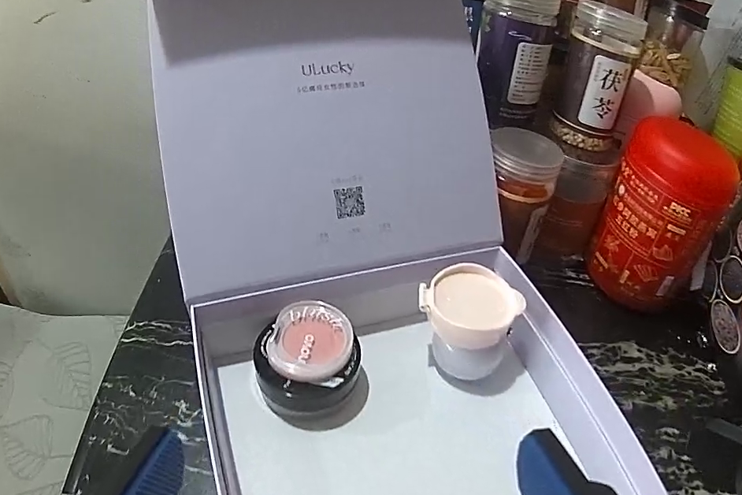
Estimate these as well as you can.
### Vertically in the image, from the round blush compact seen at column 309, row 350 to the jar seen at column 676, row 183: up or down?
up

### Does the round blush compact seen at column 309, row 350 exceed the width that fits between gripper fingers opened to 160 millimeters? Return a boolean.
False

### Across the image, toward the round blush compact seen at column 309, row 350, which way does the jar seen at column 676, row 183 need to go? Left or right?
left

